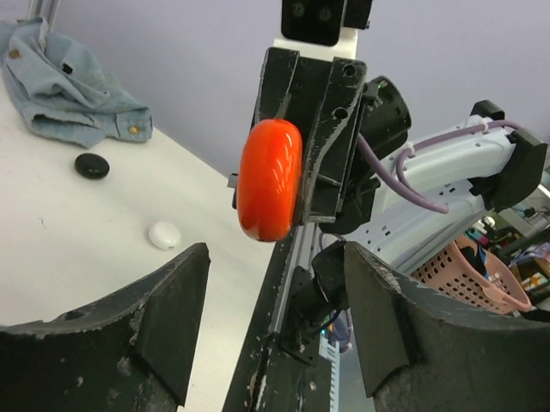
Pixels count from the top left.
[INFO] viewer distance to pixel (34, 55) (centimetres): 54.1
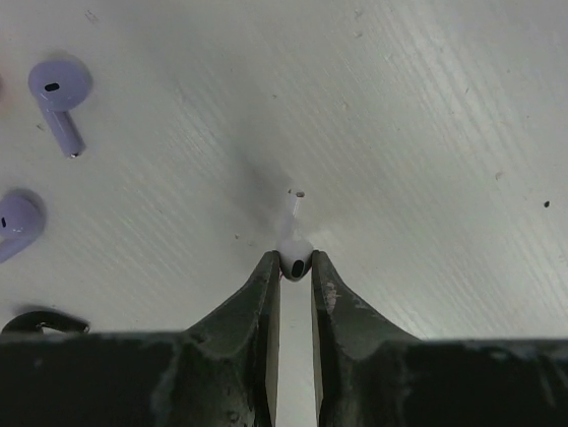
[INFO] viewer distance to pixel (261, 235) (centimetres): 16.2
